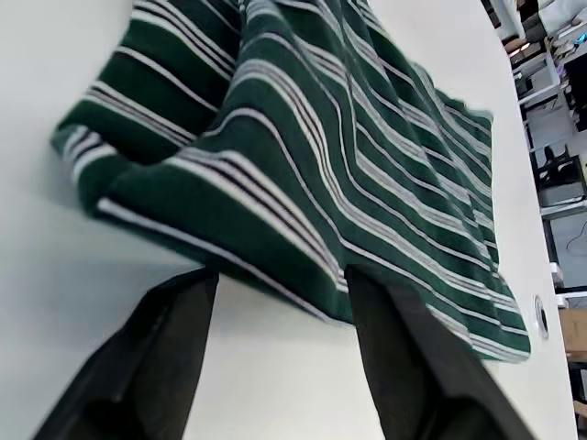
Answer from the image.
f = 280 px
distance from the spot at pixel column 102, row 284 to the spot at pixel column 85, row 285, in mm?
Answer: 4 mm.
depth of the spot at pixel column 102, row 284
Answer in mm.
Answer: 93 mm.
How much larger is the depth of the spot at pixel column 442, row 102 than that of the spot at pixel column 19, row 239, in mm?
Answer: 208 mm.
